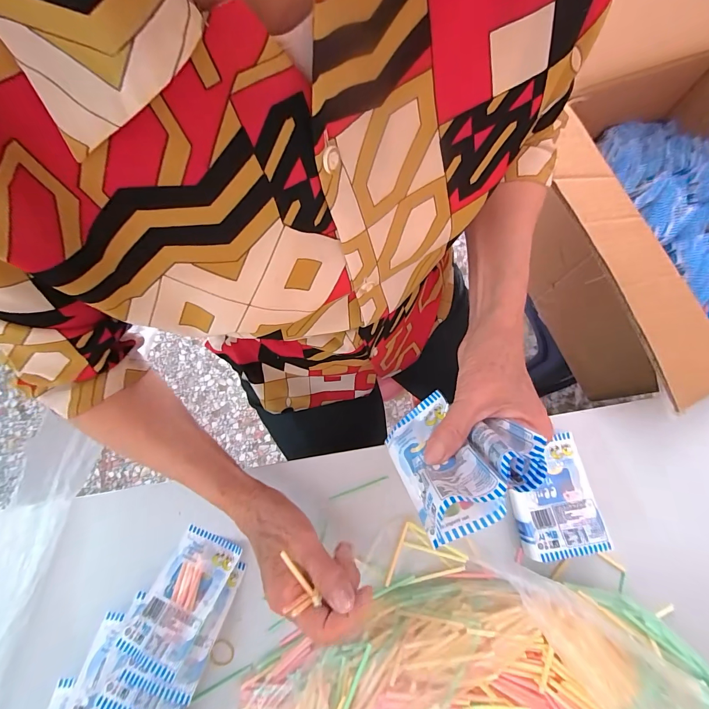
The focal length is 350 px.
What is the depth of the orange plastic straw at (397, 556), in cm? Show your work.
Edges: (408, 520), (386, 587)
Real size ≈ 6.7 cm
Apparent size = sqrt((408 - 386)^2 + (587 - 520)^2) = 71 px
Depth = focal length * real size / apparent size = 350 * 6.7 / 71 = 33.0 cm
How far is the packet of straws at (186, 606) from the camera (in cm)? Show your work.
Edges: (212, 532), (137, 663)
Real size ≈ 13.6 cm
Apparent size = sqrt((212 - 137)^2 + (663 - 532)^2) = 151 px
Depth = focal length * real size / apparent size = 350 * 13.6 / 151 = 31.5 cm
